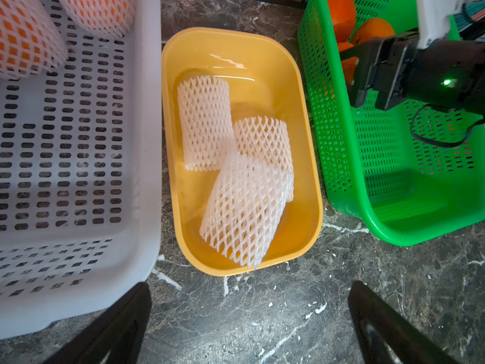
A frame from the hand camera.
Question: right or left: where does the white basket at pixel <55, 267> have to go to get to the yellow tub at pixel <299, 94>?
Answer: Right

Question: Should the white basket at pixel <55, 267> go down or up in the frame in order to reach the yellow tub at pixel <299, 94>?
Answer: Up

Question: Is the gripper's fingertip position past the yellow tub at pixel <299, 94> after moving 30 centimetres forward?
Answer: Yep

